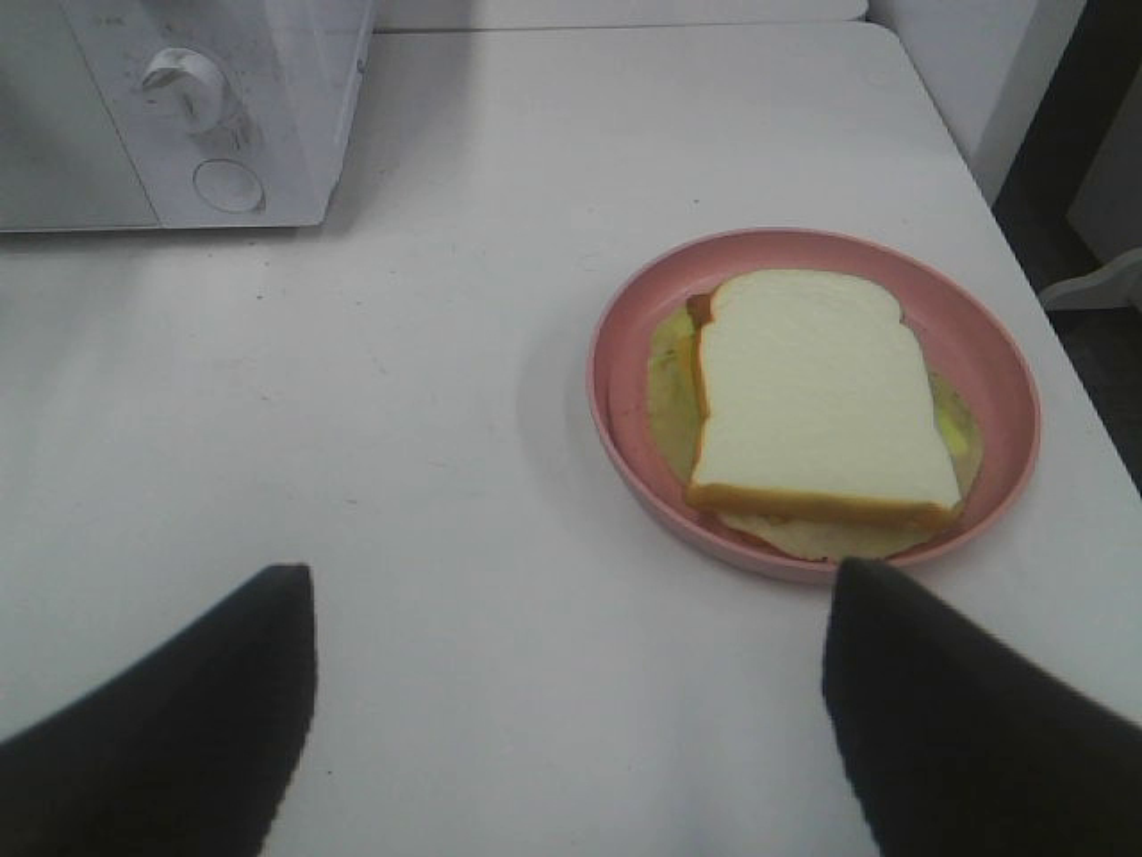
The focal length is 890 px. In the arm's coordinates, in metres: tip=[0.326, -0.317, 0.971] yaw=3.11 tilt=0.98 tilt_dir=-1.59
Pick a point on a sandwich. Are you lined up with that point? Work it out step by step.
Sandwich: pixel (812, 402)
Where the gripper would land if it went straight down: below the picture
Gap right in the picture ≈ 0.109 m
Gap up in the picture ≈ 0.175 m
Picture right, in the arm's axes = (cos(yaw), sin(yaw)) = (cos(3.11), sin(3.11)) = (-1.000, 0.032)
Picture up, in the arm's axes = (-sin(yaw), cos(yaw)) = (-0.032, -1.000)
Move = gap right × picture right + gap up × picture up = 0.109 × (-1.000, 0.032) + 0.175 × (-0.032, -1.000) = (-0.115, -0.172) m
New position = tip + move = (0.326, -0.317) + (-0.115, -0.172) = (0.211, -0.489) m
Distance to move = √((-0.115)² + (-0.172)²) = 0.207 m
Lined up (within 0.02 m)? 0.207 ≥ 0.02, so no
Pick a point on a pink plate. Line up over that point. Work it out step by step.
Pink plate: pixel (616, 357)
Where the gripper would land if it went straight down: below the picture
Gap right in the picture ≈ 0.028 m
Gap up in the picture ≈ 0.229 m
Picture right, in the arm's axes = (cos(yaw), sin(yaw)) = (cos(3.11), sin(3.11)) = (-1.000, 0.032)
Picture up, in the arm's axes = (-sin(yaw), cos(yaw)) = (-0.032, -1.000)
Move = gap right × picture right + gap up × picture up = 0.028 × (-1.000, 0.032) + 0.229 × (-0.032, -1.000) = (-0.035, -0.228) m
New position = tip + move = (0.326, -0.317) + (-0.035, -0.228) = (0.291, -0.545) m
Distance to move = √((-0.035)² + (-0.228)²) = 0.231 m
Lined up to begin with (within 0.02 m)? 0.231 ≥ 0.02, so no
